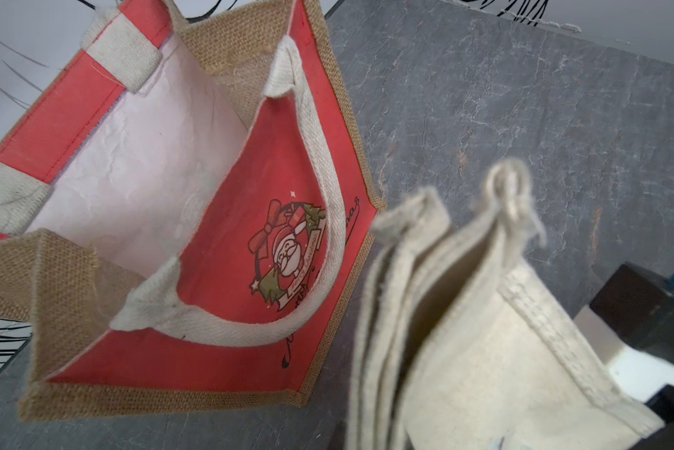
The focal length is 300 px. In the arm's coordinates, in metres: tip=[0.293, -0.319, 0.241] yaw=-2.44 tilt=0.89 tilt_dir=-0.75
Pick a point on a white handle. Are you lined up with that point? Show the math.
White handle: at (154, 308)
Going straight down, the gripper lands at: (371, 429)
Error right in the picture ≈ -0.101 m
Error up in the picture ≈ 0.045 m
Picture right, in the arm's axes = (cos(yaw), sin(yaw)) = (cos(-2.44), sin(-2.44)) = (-0.764, -0.645)
Picture up, in the arm's axes = (-sin(yaw), cos(yaw)) = (0.645, -0.764)
Move = error right * picture right + error up * picture up = -0.101 * (-0.764, -0.645) + 0.045 * (0.645, -0.764) = (0.106, 0.031) m
Goal = tip + move = (0.293, -0.319) + (0.106, 0.031) = (0.399, -0.288) m
Distance to move = sqrt(0.106^2 + 0.031^2) = 0.110 m
Lined up (within 0.02 m)? 0.110 >= 0.02, so no
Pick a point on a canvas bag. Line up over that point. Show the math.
Canvas bag: at (528, 391)
Going straight down, the gripper lands at: (371, 429)
Error right in the picture ≈ 0.062 m
Error up in the picture ≈ 0.012 m
Picture right, in the arm's axes = (cos(yaw), sin(yaw)) = (cos(-2.44), sin(-2.44)) = (-0.764, -0.645)
Picture up, in the arm's axes = (-sin(yaw), cos(yaw)) = (0.645, -0.764)
Move = error right * picture right + error up * picture up = 0.062 * (-0.764, -0.645) + 0.012 * (0.645, -0.764) = (-0.040, -0.049) m
Goal = tip + move = (0.293, -0.319) + (-0.040, -0.049) = (0.253, -0.368) m
Distance to move = sqrt((-0.040)^2 + (-0.049)^2) = 0.063 m
Lined up before the move (within 0.02 m)? 0.063 >= 0.02, so no
